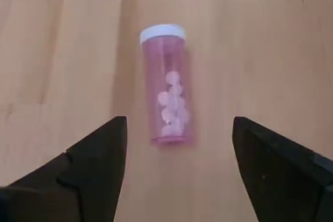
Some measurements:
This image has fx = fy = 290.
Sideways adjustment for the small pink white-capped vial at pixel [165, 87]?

Left: 0.6 cm

